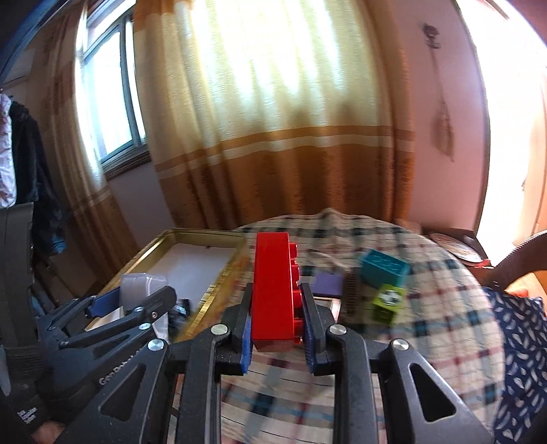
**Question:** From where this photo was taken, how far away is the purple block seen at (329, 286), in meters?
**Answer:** 0.270 m, roughly.

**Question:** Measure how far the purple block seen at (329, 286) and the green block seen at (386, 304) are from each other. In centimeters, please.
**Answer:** About 8.4 cm, straight-line.

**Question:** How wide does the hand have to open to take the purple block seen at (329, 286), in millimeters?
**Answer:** That'd be about 40 mm.

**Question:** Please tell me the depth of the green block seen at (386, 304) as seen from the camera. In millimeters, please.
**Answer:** Somewhere near 207 mm.

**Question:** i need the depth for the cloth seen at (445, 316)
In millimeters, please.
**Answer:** 185 mm from the camera.

